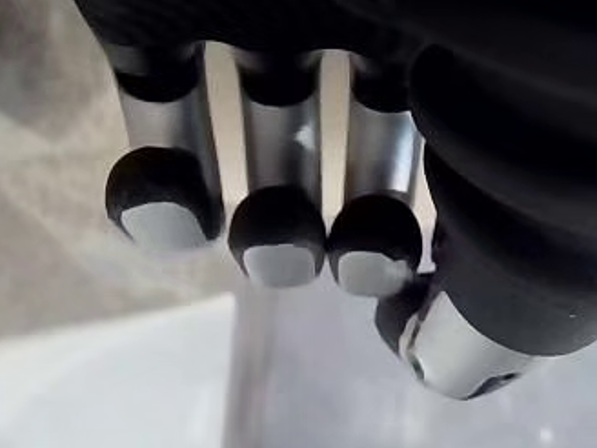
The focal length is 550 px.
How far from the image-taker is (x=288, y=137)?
0.119 meters

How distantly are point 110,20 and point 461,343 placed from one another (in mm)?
80

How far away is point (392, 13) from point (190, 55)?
52 mm

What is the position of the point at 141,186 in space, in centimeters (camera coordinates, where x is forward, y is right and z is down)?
(11.2, -3.0, -0.6)

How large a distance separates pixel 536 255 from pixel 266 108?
63 mm

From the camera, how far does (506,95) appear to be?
65mm

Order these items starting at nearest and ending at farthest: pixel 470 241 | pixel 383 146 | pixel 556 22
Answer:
pixel 556 22
pixel 470 241
pixel 383 146

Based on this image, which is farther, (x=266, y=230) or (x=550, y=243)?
(x=266, y=230)

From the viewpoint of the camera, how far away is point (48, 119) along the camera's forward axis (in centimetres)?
16.0

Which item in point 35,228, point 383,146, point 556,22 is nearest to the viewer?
point 556,22

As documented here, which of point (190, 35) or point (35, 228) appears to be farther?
point (35, 228)

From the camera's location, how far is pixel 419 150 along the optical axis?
123mm

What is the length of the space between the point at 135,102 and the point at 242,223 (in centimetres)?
3.0

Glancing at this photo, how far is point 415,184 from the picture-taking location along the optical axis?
12.9cm

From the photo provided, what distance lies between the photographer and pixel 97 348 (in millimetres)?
192

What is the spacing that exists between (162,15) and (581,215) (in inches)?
2.71

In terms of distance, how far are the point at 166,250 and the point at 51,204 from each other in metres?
0.059

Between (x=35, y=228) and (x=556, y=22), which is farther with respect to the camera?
(x=35, y=228)

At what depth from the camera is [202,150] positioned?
12.1 centimetres

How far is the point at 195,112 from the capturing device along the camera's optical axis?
117 millimetres

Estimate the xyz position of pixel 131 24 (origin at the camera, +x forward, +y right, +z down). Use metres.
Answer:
(0.098, -0.026, -0.031)

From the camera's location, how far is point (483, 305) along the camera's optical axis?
8.9 cm

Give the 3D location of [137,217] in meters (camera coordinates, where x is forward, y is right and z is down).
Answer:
(0.114, -0.031, -0.001)
